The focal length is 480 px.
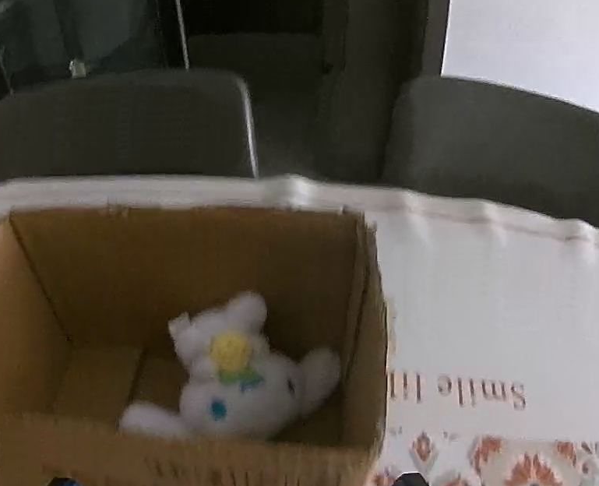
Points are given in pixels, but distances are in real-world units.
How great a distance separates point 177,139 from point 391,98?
1154 millimetres

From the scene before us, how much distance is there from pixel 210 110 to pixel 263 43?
2728 millimetres

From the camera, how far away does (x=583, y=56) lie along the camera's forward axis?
1123 mm

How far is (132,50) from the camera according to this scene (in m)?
1.365

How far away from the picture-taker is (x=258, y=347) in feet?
0.943

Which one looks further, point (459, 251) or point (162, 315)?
point (459, 251)

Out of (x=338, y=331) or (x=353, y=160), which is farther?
(x=353, y=160)

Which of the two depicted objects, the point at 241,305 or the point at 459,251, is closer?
the point at 241,305

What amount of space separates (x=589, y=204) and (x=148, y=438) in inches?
24.21

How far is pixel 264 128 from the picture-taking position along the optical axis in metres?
2.091

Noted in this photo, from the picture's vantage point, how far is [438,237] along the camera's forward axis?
0.493 meters

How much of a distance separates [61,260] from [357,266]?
0.638ft

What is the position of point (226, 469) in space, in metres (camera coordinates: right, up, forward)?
(-0.027, -0.087, 0.169)

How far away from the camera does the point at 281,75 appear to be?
2.563 metres

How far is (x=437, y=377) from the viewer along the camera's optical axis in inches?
14.27

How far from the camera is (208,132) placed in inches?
21.47

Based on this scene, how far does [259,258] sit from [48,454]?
6.46 inches

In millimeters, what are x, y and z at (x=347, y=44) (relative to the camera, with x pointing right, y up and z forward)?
(165, 647, 1454)

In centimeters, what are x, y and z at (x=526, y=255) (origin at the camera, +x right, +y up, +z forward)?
(24.6, -0.2, 48.1)

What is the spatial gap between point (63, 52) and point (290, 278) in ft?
4.796

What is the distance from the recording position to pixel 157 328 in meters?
0.339

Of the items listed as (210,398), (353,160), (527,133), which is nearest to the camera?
(210,398)

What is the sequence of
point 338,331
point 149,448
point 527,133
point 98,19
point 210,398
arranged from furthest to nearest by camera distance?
point 98,19 > point 527,133 > point 338,331 > point 210,398 > point 149,448
